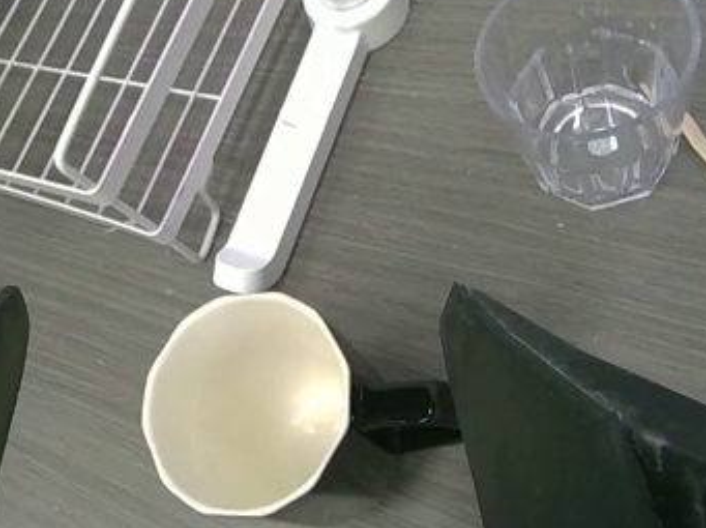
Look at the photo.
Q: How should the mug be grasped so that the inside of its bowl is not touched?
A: It should be grasped by its handle and kept level while it is lifted.
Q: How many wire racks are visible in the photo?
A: One wire rack.
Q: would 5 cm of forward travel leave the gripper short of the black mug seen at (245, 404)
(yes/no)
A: Yes.
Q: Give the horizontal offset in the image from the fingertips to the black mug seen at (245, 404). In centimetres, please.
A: 0.3 cm right.
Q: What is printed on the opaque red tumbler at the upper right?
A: The tumbler at the upper right is not opaque red but clear and colourless.
